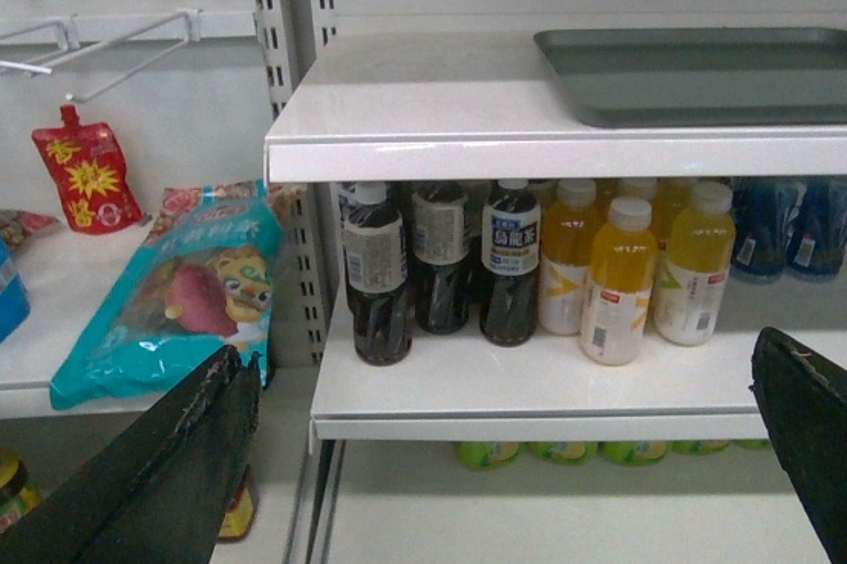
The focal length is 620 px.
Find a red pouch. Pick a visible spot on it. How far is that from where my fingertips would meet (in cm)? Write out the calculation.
Where the fingertips would meet: at (492, 355), depth: about 10.0 cm
Red pouch: at (86, 169), depth: about 80.4 cm
Ahead = object depth - fingertip depth = 80.4 - 10.0 = 70.4 cm
Right of the fingertips: about -46.8 cm
Down from the fingertips: about -8.4 cm
Total distance = sqrt(ahead^2 + right^2 + down^2) = sqrt(70.4^2 + (-46.8)^2 + (-8.4)^2) = 85.0 cm
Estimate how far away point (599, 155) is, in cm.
47.4
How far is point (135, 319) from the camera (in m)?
0.625
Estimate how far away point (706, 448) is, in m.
0.870
